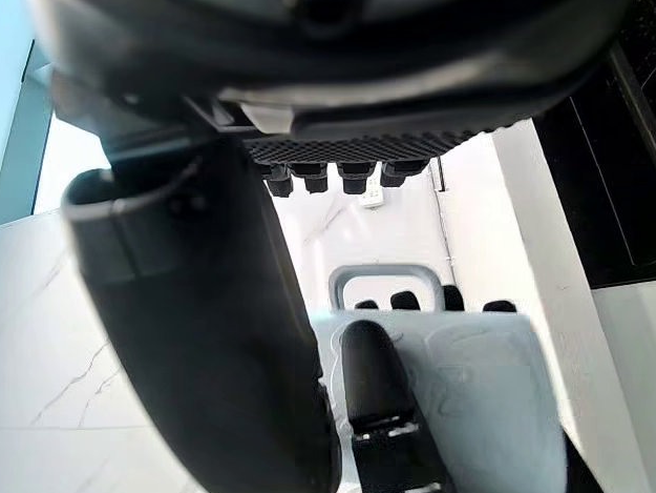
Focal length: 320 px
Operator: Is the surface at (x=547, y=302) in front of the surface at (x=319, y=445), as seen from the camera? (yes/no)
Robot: no
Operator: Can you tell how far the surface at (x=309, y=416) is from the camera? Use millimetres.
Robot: approximately 72 millimeters
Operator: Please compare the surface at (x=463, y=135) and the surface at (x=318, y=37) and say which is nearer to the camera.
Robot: the surface at (x=318, y=37)
